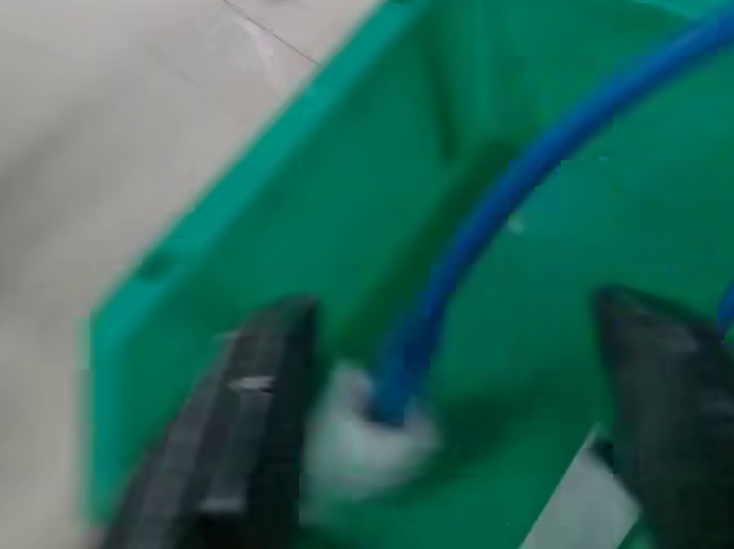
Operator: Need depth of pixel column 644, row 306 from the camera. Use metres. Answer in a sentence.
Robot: Pixel column 644, row 306 appears at a camera distance of 0.087 metres.
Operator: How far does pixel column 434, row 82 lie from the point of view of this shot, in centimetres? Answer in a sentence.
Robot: Pixel column 434, row 82 appears at a camera distance of 16.4 centimetres.
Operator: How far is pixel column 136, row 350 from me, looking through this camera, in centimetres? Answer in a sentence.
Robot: The camera sees pixel column 136, row 350 at a depth of 12.9 centimetres.
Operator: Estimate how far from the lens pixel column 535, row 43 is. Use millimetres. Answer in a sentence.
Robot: In this image, the depth of pixel column 535, row 43 is roughly 163 millimetres.
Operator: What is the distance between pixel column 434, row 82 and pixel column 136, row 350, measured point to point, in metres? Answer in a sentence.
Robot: Pixel column 434, row 82 and pixel column 136, row 350 sit about 0.096 metres from each other.
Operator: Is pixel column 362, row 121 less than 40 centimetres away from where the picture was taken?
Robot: Yes
